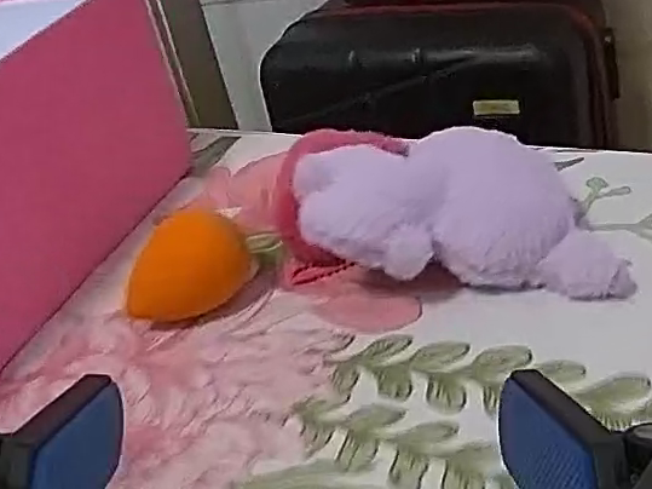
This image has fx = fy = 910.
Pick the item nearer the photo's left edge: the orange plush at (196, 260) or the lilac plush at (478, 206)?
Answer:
the orange plush
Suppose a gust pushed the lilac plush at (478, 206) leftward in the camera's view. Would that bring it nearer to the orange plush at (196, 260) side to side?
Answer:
yes
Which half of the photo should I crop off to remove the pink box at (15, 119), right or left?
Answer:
left
